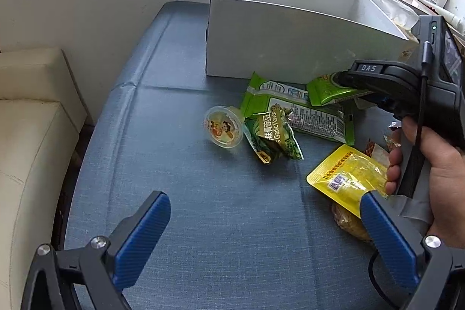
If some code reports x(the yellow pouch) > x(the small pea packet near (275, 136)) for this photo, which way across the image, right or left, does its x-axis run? right
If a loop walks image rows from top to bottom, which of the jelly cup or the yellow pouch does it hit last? the yellow pouch
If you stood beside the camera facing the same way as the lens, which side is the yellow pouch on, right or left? right
